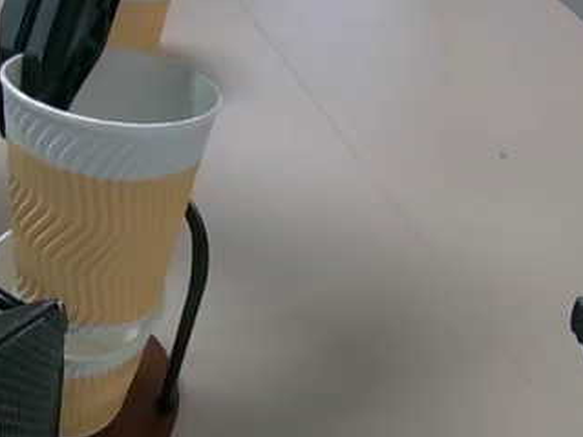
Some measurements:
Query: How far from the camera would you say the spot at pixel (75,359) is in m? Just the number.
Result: 0.260
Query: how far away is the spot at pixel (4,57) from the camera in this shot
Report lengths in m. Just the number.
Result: 0.233
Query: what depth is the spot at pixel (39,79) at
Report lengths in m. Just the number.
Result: 0.227
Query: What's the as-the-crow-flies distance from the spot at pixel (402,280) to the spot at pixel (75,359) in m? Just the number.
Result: 0.236
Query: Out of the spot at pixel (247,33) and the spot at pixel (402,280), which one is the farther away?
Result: spot at pixel (247,33)
